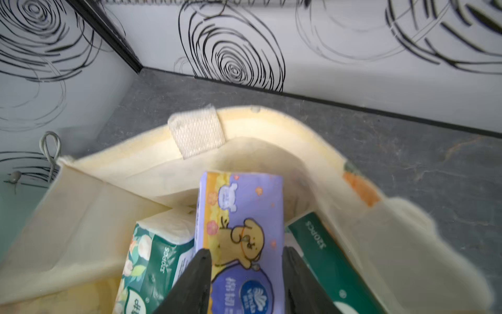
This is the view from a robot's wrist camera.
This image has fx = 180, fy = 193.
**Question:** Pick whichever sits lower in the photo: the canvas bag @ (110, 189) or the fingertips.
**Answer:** the fingertips

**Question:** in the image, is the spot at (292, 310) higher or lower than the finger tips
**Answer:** lower

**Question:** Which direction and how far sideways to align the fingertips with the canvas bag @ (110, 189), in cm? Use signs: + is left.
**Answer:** 12.2

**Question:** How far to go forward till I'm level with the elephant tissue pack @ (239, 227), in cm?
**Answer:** 1.6

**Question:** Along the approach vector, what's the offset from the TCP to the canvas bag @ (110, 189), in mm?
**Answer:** 64

